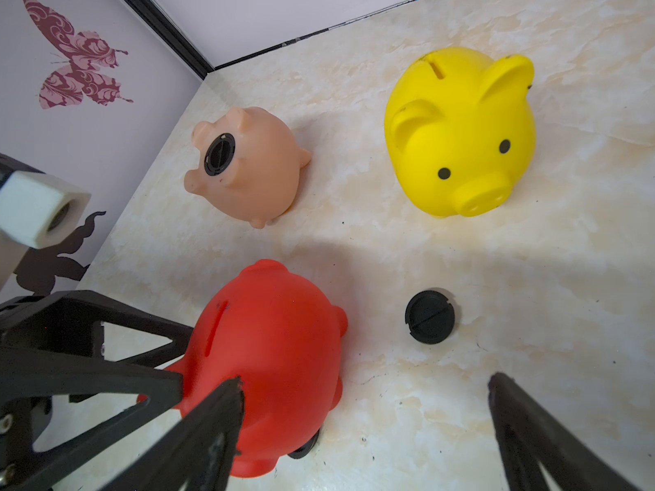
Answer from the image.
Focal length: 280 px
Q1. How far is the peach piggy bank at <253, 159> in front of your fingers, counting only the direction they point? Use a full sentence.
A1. In the gripper's forward direction, the gap from the tips to the peach piggy bank at <253, 159> measures 0.207 m.

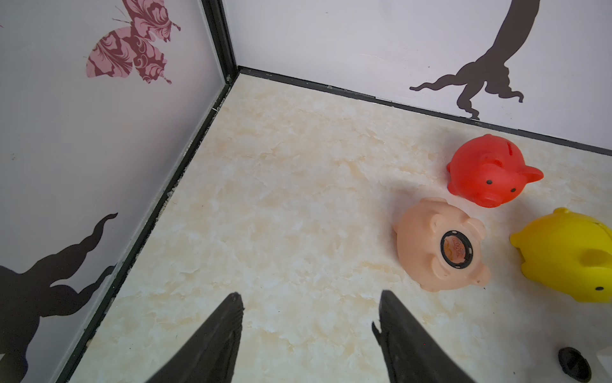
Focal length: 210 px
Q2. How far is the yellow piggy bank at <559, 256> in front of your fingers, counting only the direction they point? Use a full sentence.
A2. In the gripper's forward direction, the gap from the tips to the yellow piggy bank at <559, 256> measures 0.167 m.

